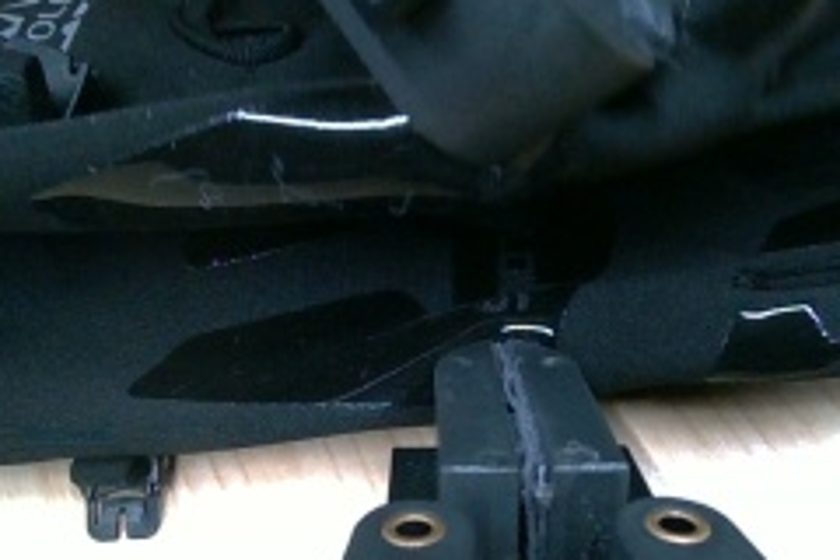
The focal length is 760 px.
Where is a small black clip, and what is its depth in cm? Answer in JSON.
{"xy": [120, 495], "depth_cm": 12.7}
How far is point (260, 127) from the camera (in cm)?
8.5
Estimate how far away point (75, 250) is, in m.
0.135
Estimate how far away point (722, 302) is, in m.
0.107
